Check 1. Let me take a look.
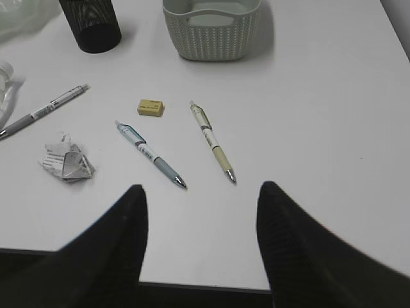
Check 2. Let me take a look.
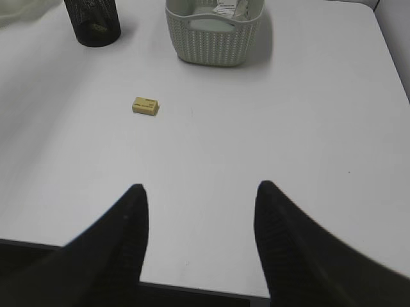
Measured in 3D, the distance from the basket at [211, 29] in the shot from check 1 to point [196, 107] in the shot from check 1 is 113 mm.
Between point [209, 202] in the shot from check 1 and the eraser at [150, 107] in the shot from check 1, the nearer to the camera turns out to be point [209, 202] in the shot from check 1.
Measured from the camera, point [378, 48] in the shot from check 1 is 516 mm away.
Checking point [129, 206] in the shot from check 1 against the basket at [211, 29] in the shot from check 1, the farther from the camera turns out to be the basket at [211, 29] in the shot from check 1.
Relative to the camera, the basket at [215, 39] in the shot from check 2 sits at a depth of 461 mm.
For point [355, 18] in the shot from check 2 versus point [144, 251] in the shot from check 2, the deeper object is point [355, 18] in the shot from check 2.
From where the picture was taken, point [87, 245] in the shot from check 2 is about 78 mm away.
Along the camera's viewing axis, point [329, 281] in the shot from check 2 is 62 mm out.
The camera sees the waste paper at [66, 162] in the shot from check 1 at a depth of 373 mm.
